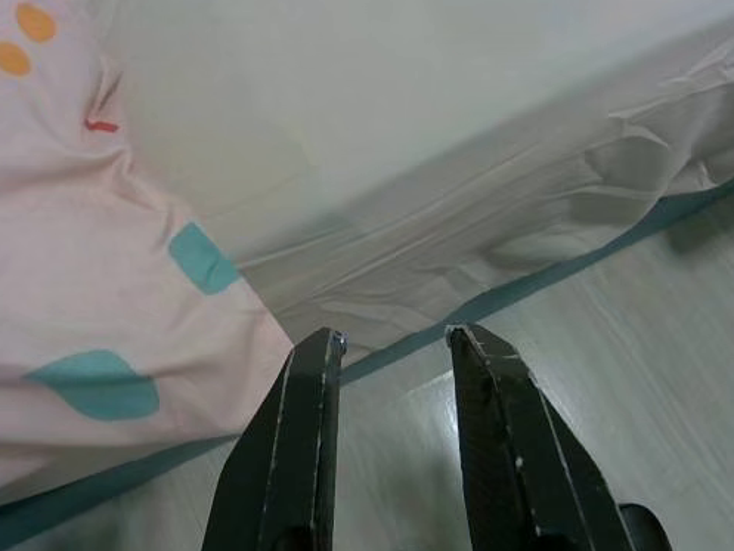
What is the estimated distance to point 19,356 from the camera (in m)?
0.193

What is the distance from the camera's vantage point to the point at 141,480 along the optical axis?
65.0cm

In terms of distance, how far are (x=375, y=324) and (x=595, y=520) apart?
1.248ft

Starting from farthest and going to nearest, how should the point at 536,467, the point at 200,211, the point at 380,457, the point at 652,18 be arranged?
the point at 380,457 > the point at 652,18 > the point at 200,211 > the point at 536,467

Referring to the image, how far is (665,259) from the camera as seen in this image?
2.494 feet

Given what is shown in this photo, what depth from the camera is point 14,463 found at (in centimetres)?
24.3

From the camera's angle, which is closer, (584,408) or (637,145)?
(637,145)

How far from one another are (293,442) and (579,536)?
0.036m

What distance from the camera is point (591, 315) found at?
73.1 cm

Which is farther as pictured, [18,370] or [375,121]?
[375,121]

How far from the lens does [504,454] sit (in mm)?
78

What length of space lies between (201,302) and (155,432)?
0.056 meters

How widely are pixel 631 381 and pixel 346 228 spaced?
0.532m

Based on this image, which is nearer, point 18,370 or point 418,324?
point 18,370

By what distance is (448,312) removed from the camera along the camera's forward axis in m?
0.507

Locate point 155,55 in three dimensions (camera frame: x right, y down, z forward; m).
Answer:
(-0.115, -0.120, 0.321)

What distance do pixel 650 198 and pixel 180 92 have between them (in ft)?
1.125

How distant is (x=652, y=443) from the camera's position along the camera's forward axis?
681 mm

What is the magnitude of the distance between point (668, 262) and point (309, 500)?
792 millimetres

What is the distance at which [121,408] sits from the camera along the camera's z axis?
22.2 cm

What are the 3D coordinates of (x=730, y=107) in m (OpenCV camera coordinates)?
(0.236, -0.109, 0.389)

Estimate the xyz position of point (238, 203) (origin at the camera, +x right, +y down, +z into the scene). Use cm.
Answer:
(-6.4, -3.6, 29.4)

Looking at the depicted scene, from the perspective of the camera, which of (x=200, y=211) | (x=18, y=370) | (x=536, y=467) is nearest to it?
(x=536, y=467)
